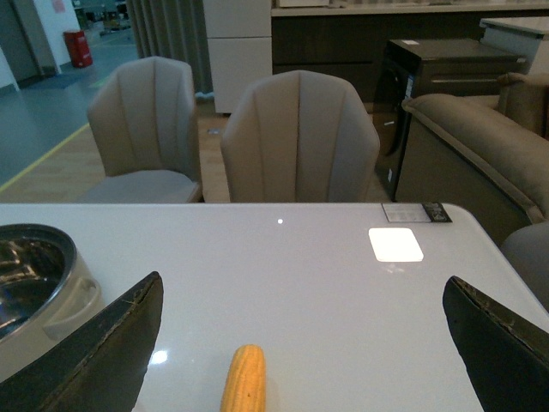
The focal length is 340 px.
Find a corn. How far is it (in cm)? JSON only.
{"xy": [244, 381], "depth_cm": 37.1}
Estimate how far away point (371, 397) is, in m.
0.42
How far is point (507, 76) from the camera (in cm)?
145.6
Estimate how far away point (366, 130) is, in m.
0.99
